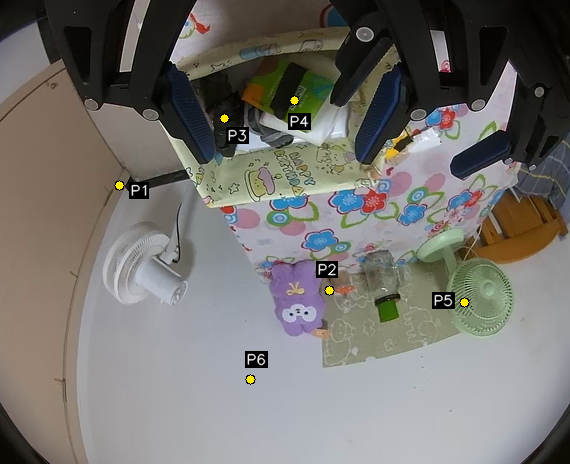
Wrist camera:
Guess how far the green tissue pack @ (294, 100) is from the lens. 167 mm
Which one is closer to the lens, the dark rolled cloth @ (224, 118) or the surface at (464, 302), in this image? The dark rolled cloth @ (224, 118)
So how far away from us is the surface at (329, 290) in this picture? 681 mm
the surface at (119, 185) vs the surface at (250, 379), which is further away The surface at (119, 185)
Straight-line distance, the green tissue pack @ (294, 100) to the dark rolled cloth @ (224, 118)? 70 mm
